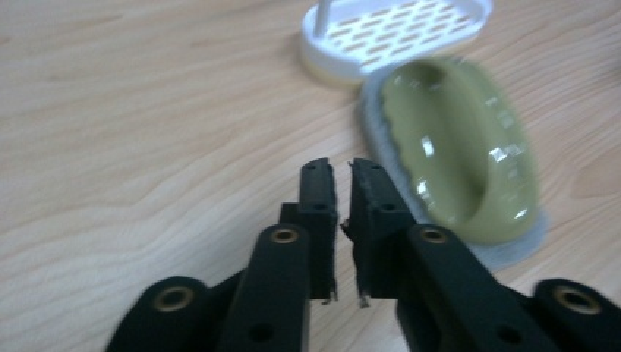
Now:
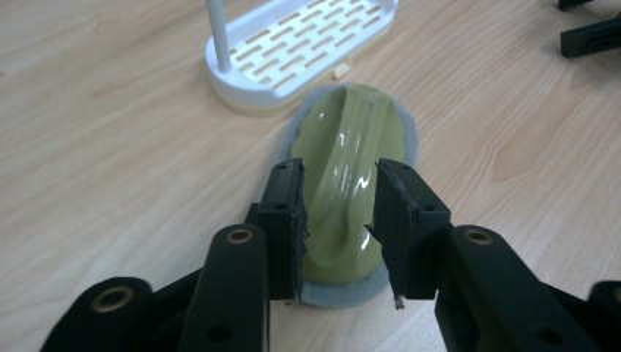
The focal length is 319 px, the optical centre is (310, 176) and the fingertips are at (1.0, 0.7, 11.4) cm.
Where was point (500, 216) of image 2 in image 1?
[579, 231]
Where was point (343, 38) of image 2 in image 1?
[428, 38]
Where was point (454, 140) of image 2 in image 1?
[533, 149]
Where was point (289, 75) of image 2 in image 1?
[373, 58]
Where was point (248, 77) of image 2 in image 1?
[336, 51]
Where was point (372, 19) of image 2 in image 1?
[459, 27]
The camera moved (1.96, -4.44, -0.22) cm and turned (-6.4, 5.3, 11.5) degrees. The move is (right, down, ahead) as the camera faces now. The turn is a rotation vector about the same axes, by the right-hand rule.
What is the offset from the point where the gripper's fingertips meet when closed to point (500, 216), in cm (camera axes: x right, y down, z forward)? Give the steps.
In image 1: (579, 231)
Lens distortion: small
Without the rotation = (579, 231) rotated by (6.4, -5.3, -11.5) degrees = (533, 145)
Parallax in y = 145 - 216 = -71 px
Pixels from centre = 145 - 176 = -31 px
Depth = (focal length × move down - pixels from centre × move ahead) / parallax = (319 × (-4.44) - (-31) × (-0.22)) / (-71) = (-1416.36 - 6.82) / (-71) = -1423.18 / (-71) = 20.0 cm
Right of the camera = (x - centre x) × depth / focal length = (500 - 310) × 20.0 / 319 = 11.9 cm
Down from the camera = (y - centre y) × depth / focal length = (216 - 176) × 20.0 / 319 = 2.5 cm
Offset = (right, down, depth) - fingertips = (11.9, 2.5, 20.0) - (1.0, 0.7, 11.4) = (10.9, 1.8, 8.6) cm
Is that point where the fingertips would close? no
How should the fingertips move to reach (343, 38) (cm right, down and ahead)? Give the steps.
In image 1: (428, 38)
Lens distortion: small
Without the rotation = (428, 38) rotated by (6.4, -5.3, -11.5) degrees = (368, -21)
Parallax in y = -21 - 38 = -59 px
Pixels from centre = -21 - 176 = -197 px
Depth = (focal length × move down - pixels from centre × move ahead) / parallax = (319 × (-4.44) - (-197) × (-0.22)) / (-59) = (-1416.36 - 43.34) / (-59) = -1459.7 / (-59) = 24.7 cm
Right of the camera = (x - centre x) × depth / focal length = (343 - 310) × 24.7 / 319 = 2.6 cm
Down from the camera = (y - centre y) × depth / focal length = (38 - 176) × 24.7 / 319 = -10.7 cm
Offset = (right, down, depth) - fingertips = (2.6, -10.7, 24.7) - (1.0, 0.7, 11.4) = (1.6, -11.4, 13.3) cm
Is that point where the fingertips would close? no
